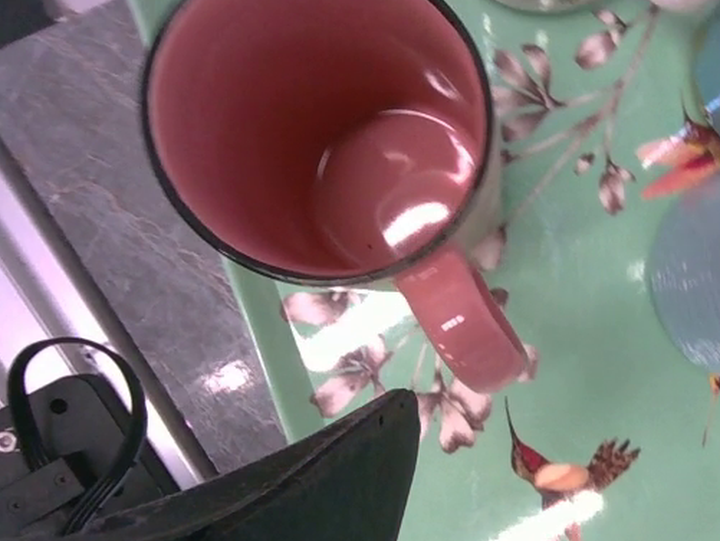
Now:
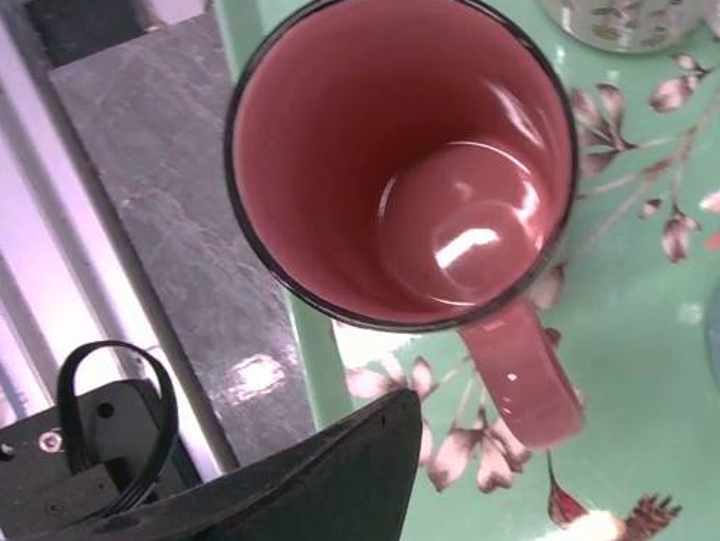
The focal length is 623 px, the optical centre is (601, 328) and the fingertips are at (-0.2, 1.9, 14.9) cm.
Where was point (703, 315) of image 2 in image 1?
[645, 264]
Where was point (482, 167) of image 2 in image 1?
[415, 135]
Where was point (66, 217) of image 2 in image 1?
out of view
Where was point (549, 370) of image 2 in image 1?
[487, 317]
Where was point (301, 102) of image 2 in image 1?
[214, 72]
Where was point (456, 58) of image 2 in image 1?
[370, 22]
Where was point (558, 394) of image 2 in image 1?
[498, 340]
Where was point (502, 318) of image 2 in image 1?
[434, 265]
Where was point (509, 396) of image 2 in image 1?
[447, 343]
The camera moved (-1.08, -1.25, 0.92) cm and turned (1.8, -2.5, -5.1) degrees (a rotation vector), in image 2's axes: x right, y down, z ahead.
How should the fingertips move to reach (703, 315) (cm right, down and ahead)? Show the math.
Same point in image 1: (645, 264)
Lens distortion: small
Corrected for the turn = (645, 264) rotated by (-1.8, 2.5, 5.1) degrees = (677, 289)
Parallax in x = 677 − 703 = -26 px
Pixels from centre = 677 − 601 = 76 px
Depth = (focal length × move right − pixels from centre × move ahead) / parallax = (623 × (-1.08) − 76 × 0.92) / (-26) = (-672.84 − 69.92) / (-26) = -742.76 / (-26) = 28.6 cm
Right of the camera = (x − centre x) × depth / focal length = (703 − 601) × 28.6 / 623 = 4.7 cm
Down from the camera = (y − centre y) × depth / focal length = (315 − 328) × 28.6 / 623 = -0.6 cm
From the fingertips = (right, down, depth) − fingertips = (4.7, -0.6, 28.6) − (-0.2, 1.9, 14.9) = (4.9, -2.5, 13.7) cm
Between the fingers? no
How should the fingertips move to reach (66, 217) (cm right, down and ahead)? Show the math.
Same point in image 1: out of view, so can't triangulate
Depth ≈ 25.3 cm
Right of the camera ≈ -22.0 cm
Down from the camera ≈ -4.6 cm
From the fingertips = (right, down, depth) − fingertips = (-22.0, -4.6, 25.3) − (-0.2, 1.9, 14.9) = (-21.8, -6.5, 10.4) cm
Between the fingers? no
